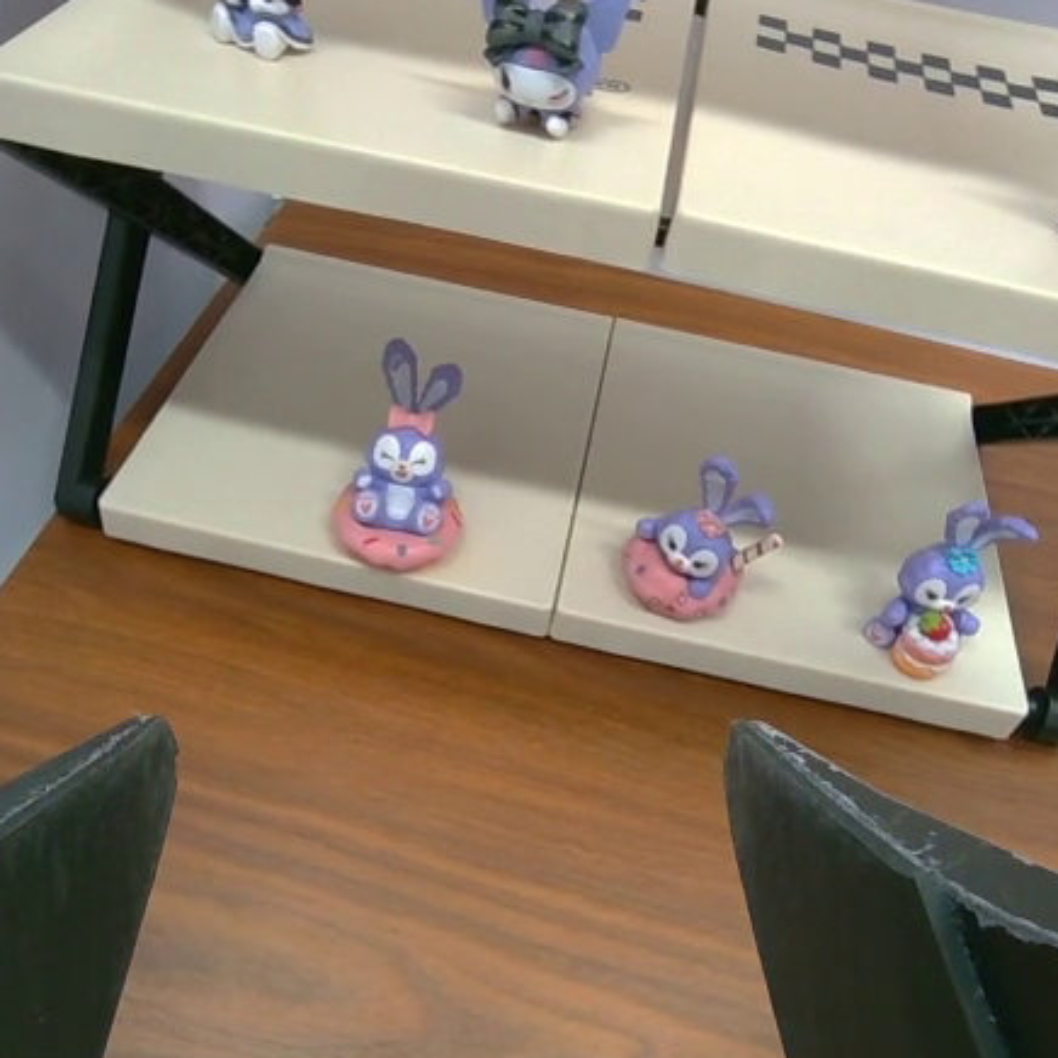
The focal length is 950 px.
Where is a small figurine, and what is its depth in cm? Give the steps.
Location: (925, 624)
Edge pixels: (896, 665), (992, 517)
Apparent size = sqrt((992 - 896)^2 + (665 - 517)^2) = 176 px
Physical size: about 8.2 cm
Distance = focal length * physical size / apparent size = 950 * 8.2 / 176 = 44.3 cm
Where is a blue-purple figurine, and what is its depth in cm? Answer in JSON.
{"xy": [547, 44], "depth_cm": 28.8}
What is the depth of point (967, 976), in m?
0.07
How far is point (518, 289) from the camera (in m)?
0.65
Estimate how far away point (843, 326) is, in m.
0.66
